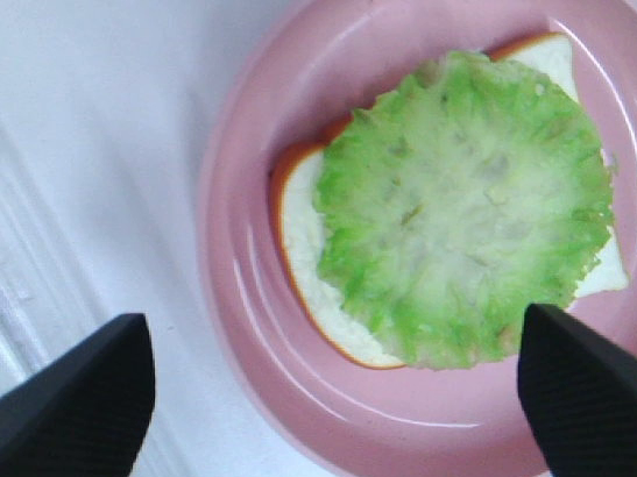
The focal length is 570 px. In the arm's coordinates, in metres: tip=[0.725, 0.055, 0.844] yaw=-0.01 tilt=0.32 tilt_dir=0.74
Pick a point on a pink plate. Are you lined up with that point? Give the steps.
Pink plate: at (407, 432)
Going straight down, the gripper lands at: (265, 242)
Offset right in the image ~ 0.061 m
Offset up in the image ~ -0.084 m
Image right, in the arm's axes = (cos(yaw), sin(yaw)) = (cos(-0.01), sin(-0.01)) = (1.000, -0.010)
Image up, in the arm's axes = (-sin(yaw), cos(yaw)) = (0.010, 1.000)
Move = offset right * image right + offset up * image up = 0.061 * (1.000, -0.010) + (-0.084) * (0.010, 1.000) = (0.060, -0.085) m
Target = tip + move = (0.725, 0.055) + (0.060, -0.085) = (0.785, -0.030) m
Distance to move = sqrt(0.060**2 + (-0.085)**2) = 0.104 m
Lined up (within 0.02 m)? 0.104 >= 0.02, so no
